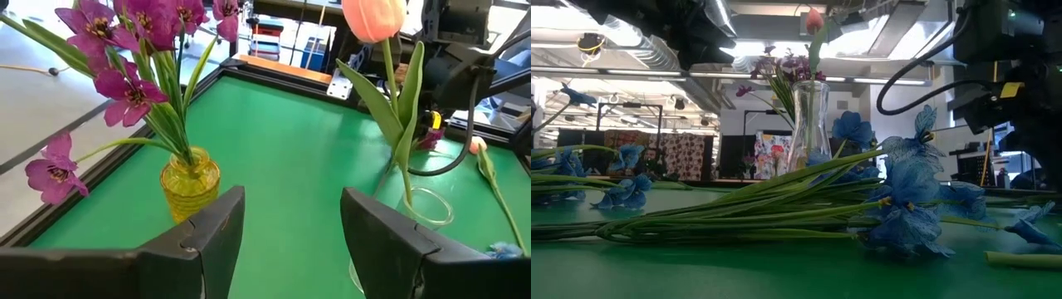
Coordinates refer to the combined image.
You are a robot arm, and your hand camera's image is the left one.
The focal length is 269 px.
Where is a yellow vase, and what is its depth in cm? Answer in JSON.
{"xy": [190, 180], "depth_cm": 31.5}
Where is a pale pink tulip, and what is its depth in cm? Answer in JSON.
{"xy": [374, 17], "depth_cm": 16.7}
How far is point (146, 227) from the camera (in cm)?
35.4
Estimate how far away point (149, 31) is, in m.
0.17
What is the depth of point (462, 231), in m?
0.41
